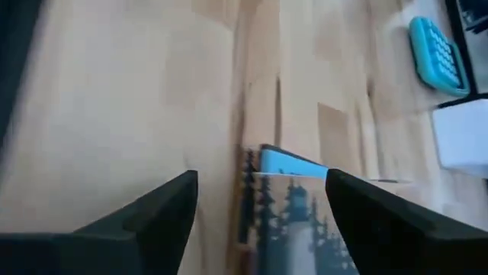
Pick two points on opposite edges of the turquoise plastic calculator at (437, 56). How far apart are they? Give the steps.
Physical span ≈ 11.5 cm
Opposite edges: (429, 19), (446, 92)
Apparent span = √((446 - 429)² + (92 - 19)²) = 75 px
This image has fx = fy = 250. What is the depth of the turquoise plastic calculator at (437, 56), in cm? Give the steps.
Depth = focal length · physical span / apparent span = 250 · 11.5 / 75 = 38.3 cm
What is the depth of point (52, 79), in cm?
10.0
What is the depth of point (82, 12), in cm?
11.1
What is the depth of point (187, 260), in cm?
11.7
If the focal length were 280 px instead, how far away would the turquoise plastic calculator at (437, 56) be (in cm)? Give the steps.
Depth = focal length · physical span / apparent span = 280 · 11.5 / 75 = 42.9 cm
